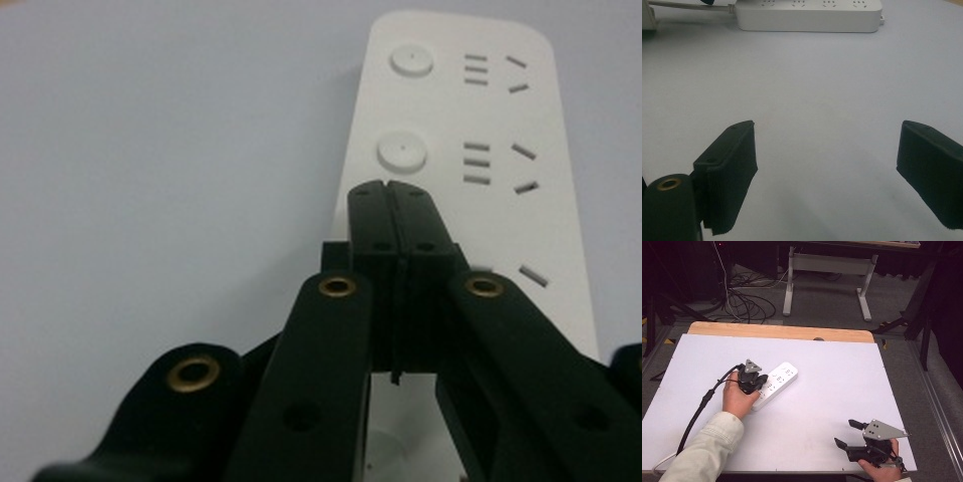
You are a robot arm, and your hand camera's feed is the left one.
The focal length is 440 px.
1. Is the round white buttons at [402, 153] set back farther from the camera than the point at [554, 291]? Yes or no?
Yes.
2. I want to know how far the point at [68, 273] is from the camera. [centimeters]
15
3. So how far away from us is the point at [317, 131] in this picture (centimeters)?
18
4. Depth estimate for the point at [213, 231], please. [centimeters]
16
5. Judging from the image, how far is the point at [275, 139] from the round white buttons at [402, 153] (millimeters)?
66
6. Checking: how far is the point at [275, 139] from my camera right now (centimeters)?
18
